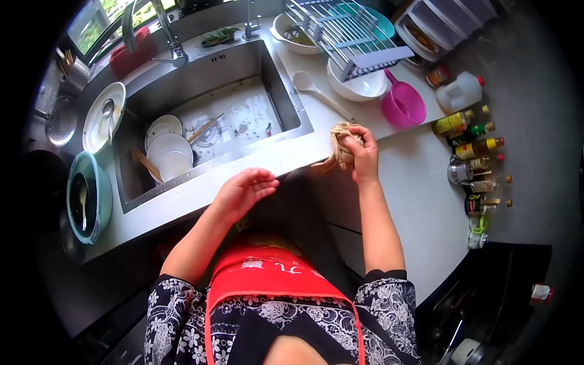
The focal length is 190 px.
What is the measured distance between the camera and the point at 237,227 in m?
1.138

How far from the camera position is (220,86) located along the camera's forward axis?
1.978 ft

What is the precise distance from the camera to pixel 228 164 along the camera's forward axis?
0.412 m

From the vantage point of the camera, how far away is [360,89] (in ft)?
1.598

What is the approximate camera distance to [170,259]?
27.2cm

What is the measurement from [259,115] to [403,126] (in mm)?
486

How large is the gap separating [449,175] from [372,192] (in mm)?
546

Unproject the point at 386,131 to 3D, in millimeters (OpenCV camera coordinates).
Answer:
(225, -149, 511)

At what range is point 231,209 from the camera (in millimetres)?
315

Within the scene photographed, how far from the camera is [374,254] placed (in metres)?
0.345

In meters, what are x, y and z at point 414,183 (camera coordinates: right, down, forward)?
(0.404, 0.008, 0.648)

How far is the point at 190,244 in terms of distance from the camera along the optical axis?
28.2 centimetres

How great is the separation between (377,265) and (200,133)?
0.687 meters

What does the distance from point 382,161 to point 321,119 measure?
0.300 meters

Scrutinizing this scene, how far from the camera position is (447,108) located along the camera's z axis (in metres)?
0.572

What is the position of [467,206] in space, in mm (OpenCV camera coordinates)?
(743, 118, 652)

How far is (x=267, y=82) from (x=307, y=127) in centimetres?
32.2

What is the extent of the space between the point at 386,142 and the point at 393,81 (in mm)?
230
